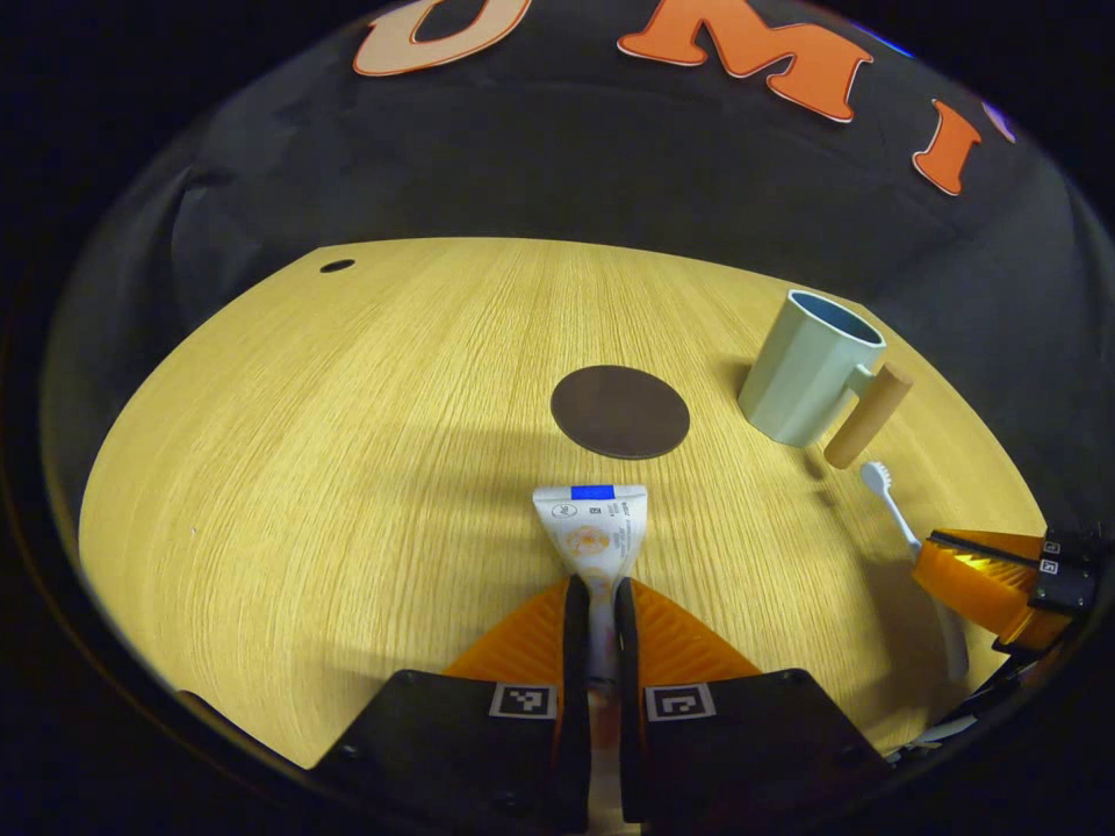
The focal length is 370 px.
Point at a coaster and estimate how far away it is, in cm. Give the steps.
Location: (620, 411)
Endpoints: (552, 395), (687, 429)
Apparent size = √((687 - 552)² + (429 - 395)²) = 139 px
Actual size ≈ 8.9 cm
Depth = focal length × actual size / apparent size = 370 × 8.9 / 139 = 23.7 cm
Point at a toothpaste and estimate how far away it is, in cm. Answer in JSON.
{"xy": [592, 532], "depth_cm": 13.3}
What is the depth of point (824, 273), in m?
0.533
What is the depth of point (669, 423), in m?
0.231
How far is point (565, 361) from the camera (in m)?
0.264
